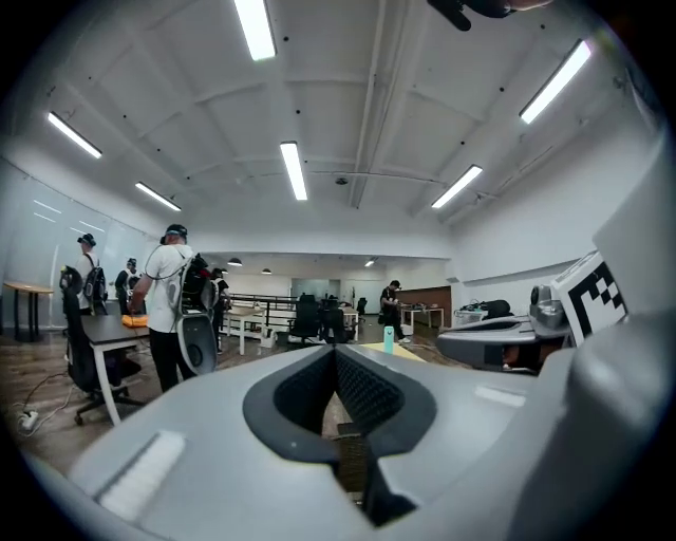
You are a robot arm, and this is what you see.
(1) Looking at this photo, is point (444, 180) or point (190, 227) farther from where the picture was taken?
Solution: Point (190, 227).
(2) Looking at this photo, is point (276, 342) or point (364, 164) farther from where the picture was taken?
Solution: Point (276, 342).
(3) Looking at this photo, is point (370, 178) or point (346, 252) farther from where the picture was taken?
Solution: Point (346, 252).
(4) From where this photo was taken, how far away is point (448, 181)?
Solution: Around 2.64 metres.
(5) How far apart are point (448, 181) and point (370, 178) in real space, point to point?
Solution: Around 1.66 metres.
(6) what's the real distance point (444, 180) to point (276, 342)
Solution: Around 5.16 metres.
